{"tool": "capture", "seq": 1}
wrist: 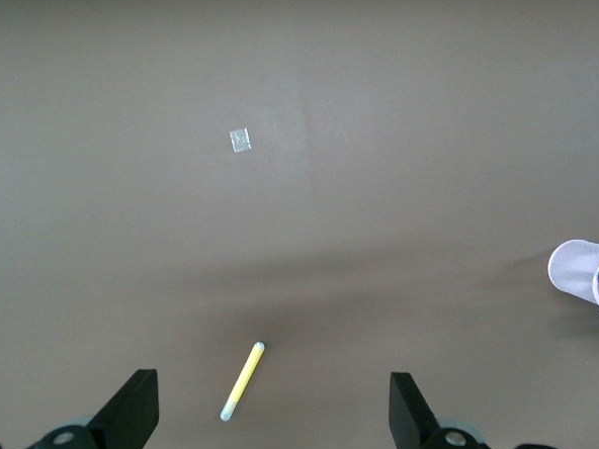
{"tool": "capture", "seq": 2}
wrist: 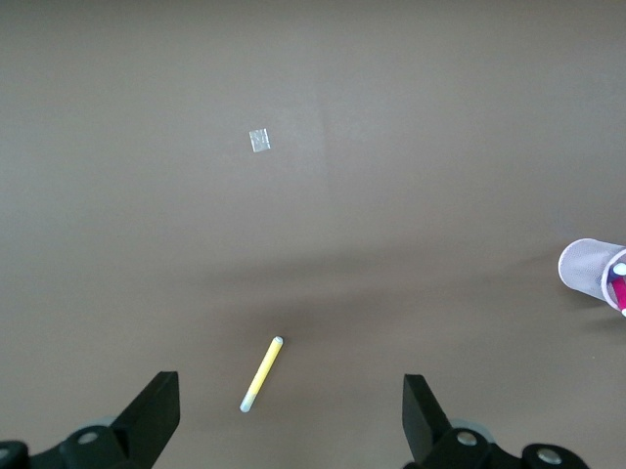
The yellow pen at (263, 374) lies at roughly 23.0 in from the camera.
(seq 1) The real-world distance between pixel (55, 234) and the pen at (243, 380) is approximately 13.6 in.
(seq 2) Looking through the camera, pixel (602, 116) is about 21.5 in away.
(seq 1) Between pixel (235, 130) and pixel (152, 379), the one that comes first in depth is pixel (152, 379).
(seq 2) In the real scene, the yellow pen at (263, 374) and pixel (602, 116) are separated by 24.9 in, point to point.
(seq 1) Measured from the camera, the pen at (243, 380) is 22.8 in away.
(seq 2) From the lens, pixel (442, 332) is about 23.2 in away.
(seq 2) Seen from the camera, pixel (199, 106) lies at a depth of 21.0 in.
